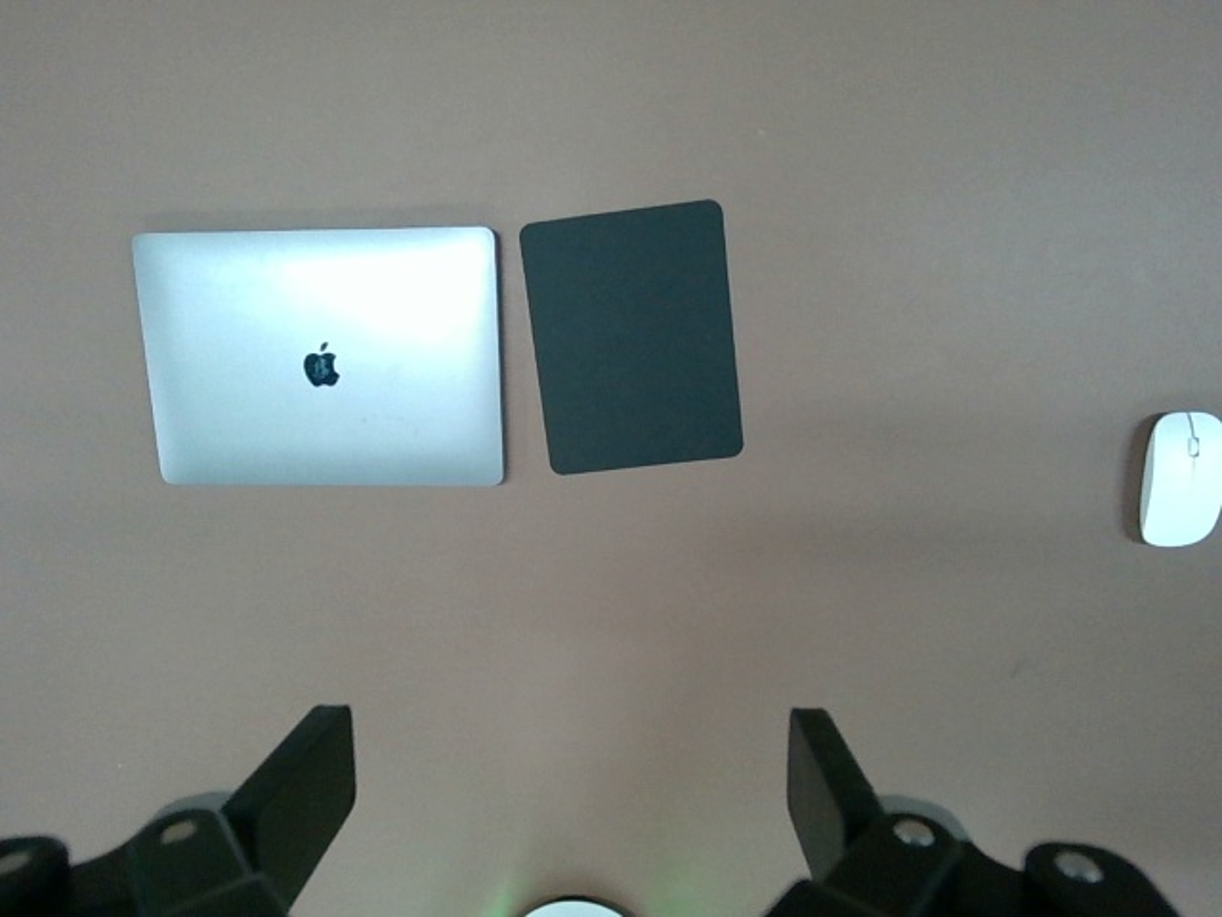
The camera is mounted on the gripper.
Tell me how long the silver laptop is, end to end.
Approx. 30.4 centimeters.
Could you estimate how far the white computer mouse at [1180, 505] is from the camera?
Approx. 59.6 centimeters.
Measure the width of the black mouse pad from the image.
Approx. 16.3 centimeters.
